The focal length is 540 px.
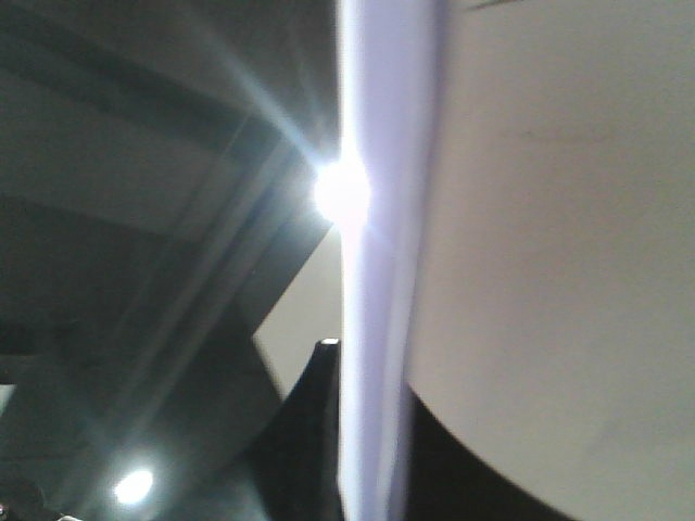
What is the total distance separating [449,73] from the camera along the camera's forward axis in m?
0.673

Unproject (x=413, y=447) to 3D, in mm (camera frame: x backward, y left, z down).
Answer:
(-79, -10, 30)

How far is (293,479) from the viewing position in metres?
0.067

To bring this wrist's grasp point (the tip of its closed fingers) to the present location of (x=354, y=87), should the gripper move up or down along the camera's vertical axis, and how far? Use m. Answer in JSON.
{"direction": "up", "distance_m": 0.070}

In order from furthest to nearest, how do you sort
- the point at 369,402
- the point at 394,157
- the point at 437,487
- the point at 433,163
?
the point at 433,163 > the point at 394,157 > the point at 369,402 > the point at 437,487

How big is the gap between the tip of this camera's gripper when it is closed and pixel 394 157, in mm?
86

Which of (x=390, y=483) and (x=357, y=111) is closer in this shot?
(x=390, y=483)

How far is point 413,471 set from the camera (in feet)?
0.238

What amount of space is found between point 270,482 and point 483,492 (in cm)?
2.5

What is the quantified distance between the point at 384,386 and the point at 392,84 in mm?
54

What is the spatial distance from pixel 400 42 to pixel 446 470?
7.2cm

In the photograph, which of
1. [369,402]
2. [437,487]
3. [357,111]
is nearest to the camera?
[437,487]

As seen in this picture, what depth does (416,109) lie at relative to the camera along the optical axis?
0.110 metres

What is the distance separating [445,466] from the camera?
71mm

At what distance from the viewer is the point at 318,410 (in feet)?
0.282

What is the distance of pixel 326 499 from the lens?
0.063m

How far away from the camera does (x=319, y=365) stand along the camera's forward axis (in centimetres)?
10.2

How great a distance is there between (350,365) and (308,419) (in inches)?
0.84

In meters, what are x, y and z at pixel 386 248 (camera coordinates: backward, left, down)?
(-0.094, -0.007, 0.001)

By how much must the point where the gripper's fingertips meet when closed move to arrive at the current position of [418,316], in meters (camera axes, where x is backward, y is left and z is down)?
(-0.580, -0.094, 0.064)

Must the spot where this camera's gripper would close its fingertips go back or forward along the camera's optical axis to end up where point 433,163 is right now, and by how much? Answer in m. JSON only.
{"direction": "forward", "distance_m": 0.548}

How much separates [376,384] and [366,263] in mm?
21

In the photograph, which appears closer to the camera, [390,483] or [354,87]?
[390,483]

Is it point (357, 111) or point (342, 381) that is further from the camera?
point (357, 111)

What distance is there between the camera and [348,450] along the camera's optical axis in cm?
10.9

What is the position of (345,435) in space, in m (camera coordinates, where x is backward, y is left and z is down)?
(-0.107, 0.000, 0.038)

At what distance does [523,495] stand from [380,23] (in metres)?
0.069
